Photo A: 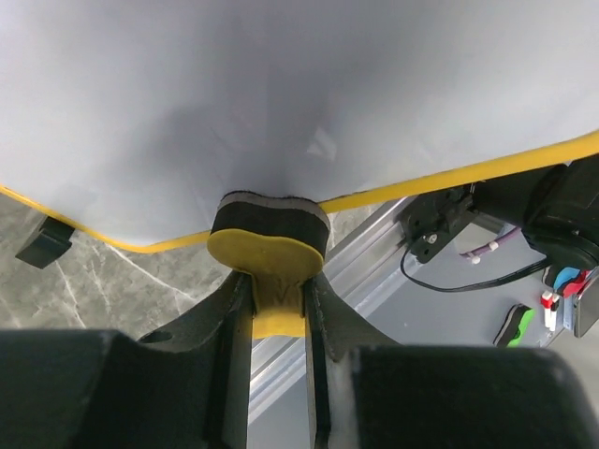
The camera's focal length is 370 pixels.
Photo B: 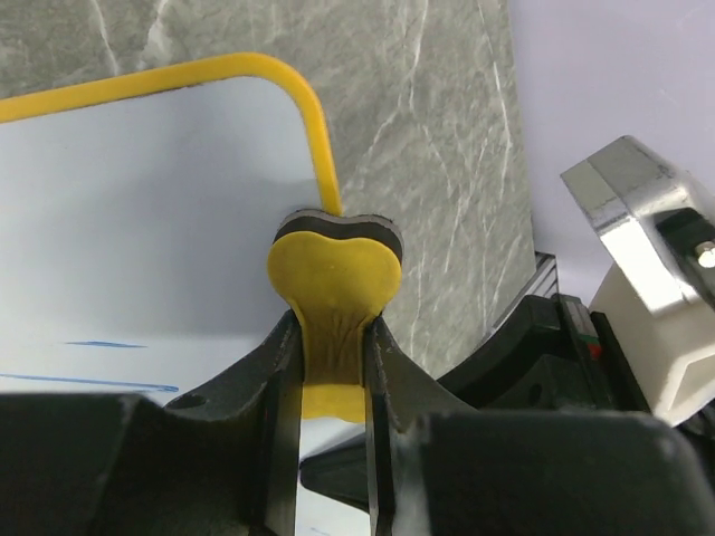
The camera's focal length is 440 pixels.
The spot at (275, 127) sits 13.1cm from the camera.
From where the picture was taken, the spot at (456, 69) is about 41.5cm away.
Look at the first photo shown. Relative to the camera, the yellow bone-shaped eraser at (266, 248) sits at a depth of 12.1cm.
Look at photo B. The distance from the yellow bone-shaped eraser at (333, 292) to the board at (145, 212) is 6.8cm.
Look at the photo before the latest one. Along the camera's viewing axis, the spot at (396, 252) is 34.2cm out.
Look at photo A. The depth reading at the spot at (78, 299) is 21.0cm.
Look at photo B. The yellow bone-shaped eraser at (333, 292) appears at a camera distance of 12.2cm.
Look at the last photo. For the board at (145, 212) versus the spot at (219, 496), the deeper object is the board at (145, 212).
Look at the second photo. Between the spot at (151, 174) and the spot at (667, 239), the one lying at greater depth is the spot at (151, 174).
